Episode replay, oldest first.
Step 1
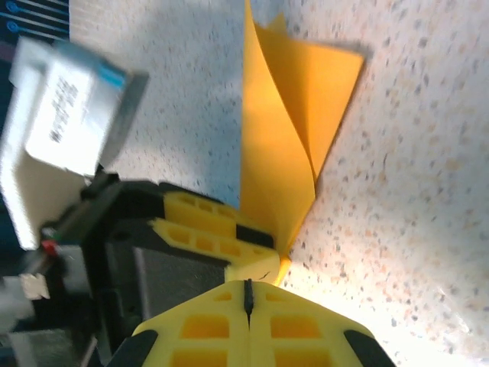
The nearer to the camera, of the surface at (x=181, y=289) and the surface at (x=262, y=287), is the surface at (x=262, y=287).
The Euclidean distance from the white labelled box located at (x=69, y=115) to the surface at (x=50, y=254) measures 49 mm.
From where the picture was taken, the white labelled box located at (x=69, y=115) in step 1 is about 101 mm away.
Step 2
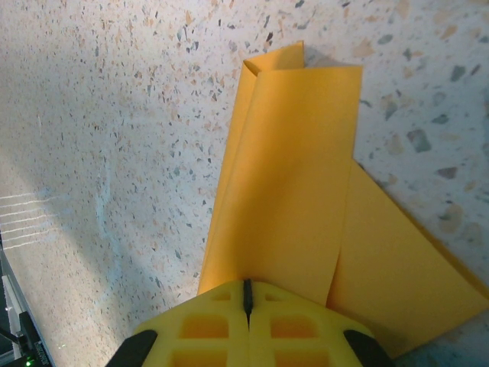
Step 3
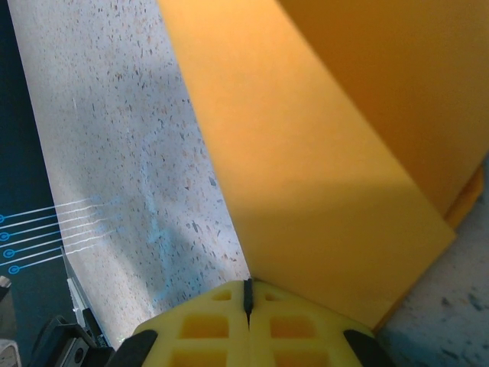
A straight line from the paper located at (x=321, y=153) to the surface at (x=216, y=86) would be 38 mm long.
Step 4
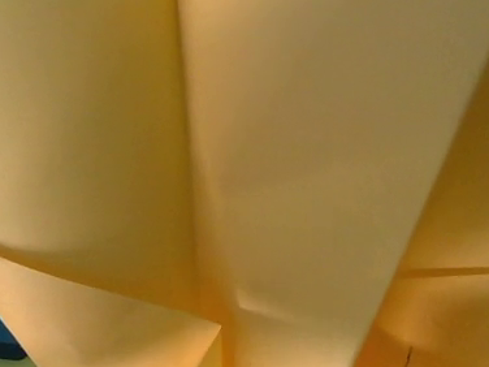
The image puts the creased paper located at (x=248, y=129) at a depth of 86 mm.
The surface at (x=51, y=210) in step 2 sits 264 mm from the camera.
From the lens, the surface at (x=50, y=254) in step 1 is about 104 mm away.
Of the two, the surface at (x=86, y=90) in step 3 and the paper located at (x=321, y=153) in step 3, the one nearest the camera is the paper located at (x=321, y=153) in step 3.
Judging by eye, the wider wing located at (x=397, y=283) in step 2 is 62 mm from the camera.
